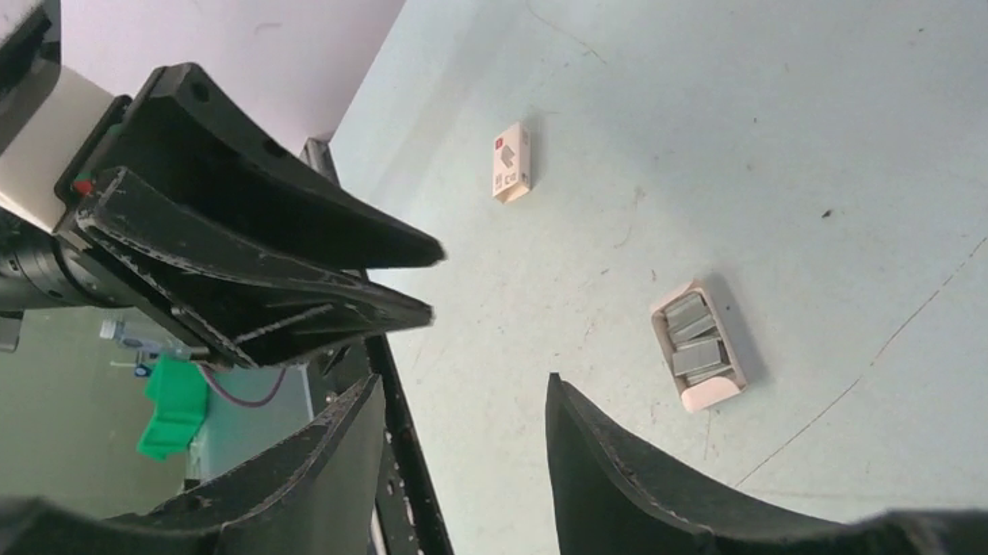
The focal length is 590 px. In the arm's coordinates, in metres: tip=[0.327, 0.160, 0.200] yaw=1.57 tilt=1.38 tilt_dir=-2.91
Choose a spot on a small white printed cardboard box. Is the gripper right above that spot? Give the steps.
Small white printed cardboard box: at (509, 148)
Spot straight below the gripper: (783, 461)
Error right in the picture ≈ -0.150 m
Error up in the picture ≈ 0.254 m
Picture right, in the arm's axes = (cos(yaw), sin(yaw)) = (cos(1.57), sin(1.57)) = (0.001, 1.000)
Picture up, in the arm's axes = (-sin(yaw), cos(yaw)) = (-1.000, 0.001)
Move = error right × picture right + error up × picture up = -0.150 × (0.001, 1.000) + 0.254 × (-1.000, 0.001) = (-0.254, -0.150) m
New position = tip + move = (0.327, 0.160) + (-0.254, -0.150) = (0.073, 0.010) m
Distance to move = √((-0.254)² + (-0.150)²) = 0.295 m
Lined up (within 0.02 m)? 0.295 ≥ 0.02, so no
